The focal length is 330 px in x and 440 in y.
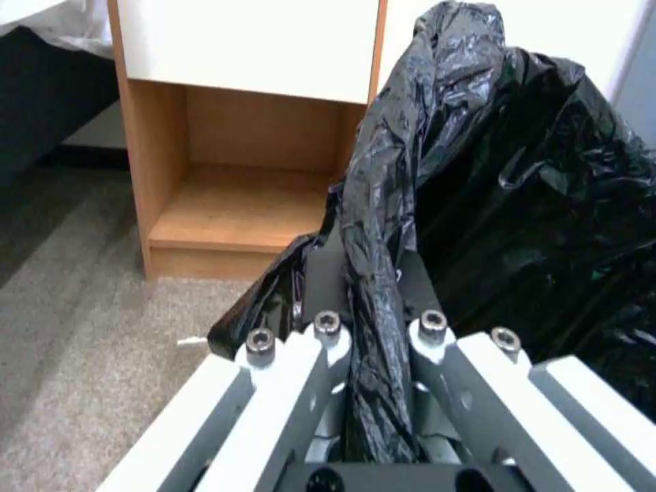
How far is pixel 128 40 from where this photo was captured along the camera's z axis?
0.471 meters

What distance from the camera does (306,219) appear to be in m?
0.712

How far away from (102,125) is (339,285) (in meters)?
1.027

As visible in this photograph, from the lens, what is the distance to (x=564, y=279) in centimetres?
19.8

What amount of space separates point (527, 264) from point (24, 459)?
1.773 feet

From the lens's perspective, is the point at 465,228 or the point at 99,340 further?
the point at 99,340

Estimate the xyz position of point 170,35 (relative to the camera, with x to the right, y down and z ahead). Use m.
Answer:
(-0.225, -0.225, 0.472)

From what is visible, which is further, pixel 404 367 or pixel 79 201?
pixel 79 201

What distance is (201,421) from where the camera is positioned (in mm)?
68

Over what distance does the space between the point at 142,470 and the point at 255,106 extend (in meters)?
0.826

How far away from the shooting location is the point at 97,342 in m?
0.510

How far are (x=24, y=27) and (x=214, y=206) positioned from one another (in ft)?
1.155

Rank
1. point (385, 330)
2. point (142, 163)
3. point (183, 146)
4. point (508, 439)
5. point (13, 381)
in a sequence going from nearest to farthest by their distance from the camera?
point (508, 439), point (385, 330), point (13, 381), point (142, 163), point (183, 146)

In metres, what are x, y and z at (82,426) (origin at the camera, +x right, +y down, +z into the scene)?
(-0.313, 0.174, 0.419)

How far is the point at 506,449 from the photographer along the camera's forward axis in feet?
0.217

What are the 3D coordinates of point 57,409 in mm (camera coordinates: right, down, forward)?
(-353, 162, 430)

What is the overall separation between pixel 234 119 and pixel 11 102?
0.461 meters

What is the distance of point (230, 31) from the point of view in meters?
0.476

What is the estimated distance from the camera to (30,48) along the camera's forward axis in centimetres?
43.4

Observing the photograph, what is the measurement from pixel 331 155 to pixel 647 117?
2.779 feet

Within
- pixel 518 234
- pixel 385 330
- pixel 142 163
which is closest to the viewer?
pixel 385 330

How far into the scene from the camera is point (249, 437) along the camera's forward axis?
64 millimetres

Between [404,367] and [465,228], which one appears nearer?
[404,367]
